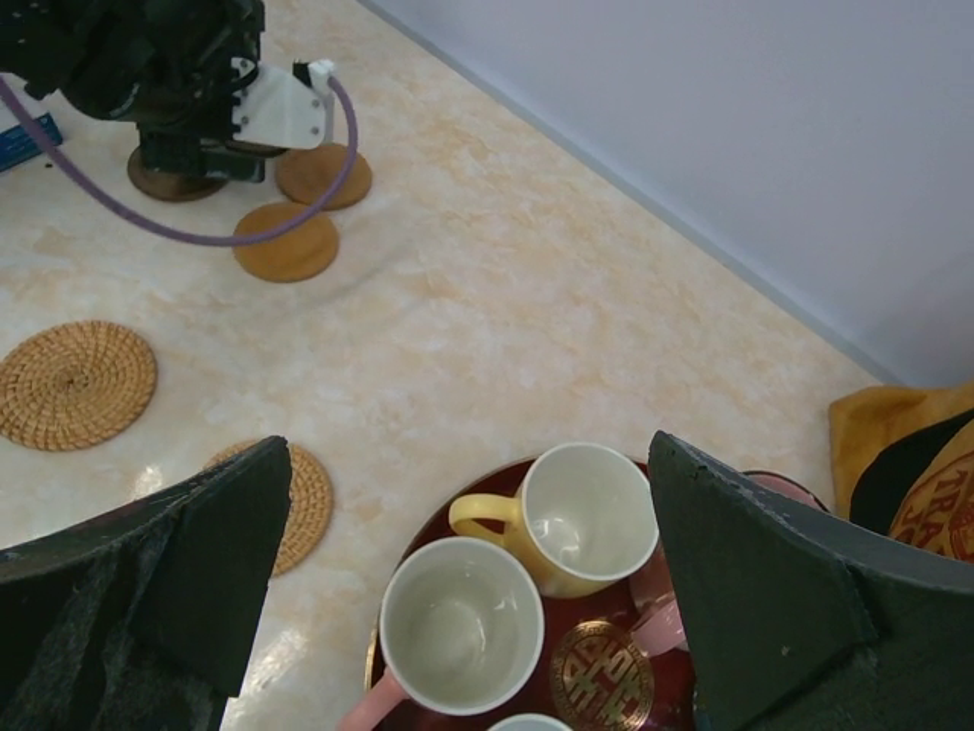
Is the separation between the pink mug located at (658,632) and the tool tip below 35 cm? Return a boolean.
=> true
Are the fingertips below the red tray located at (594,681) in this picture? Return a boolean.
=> false
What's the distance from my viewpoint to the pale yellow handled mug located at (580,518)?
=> 40.8 cm
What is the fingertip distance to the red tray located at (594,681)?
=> 30.5 cm
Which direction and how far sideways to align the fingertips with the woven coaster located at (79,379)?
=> 29.1 cm left
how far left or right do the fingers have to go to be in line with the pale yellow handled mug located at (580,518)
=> 6.8 cm right
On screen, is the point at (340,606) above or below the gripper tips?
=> below
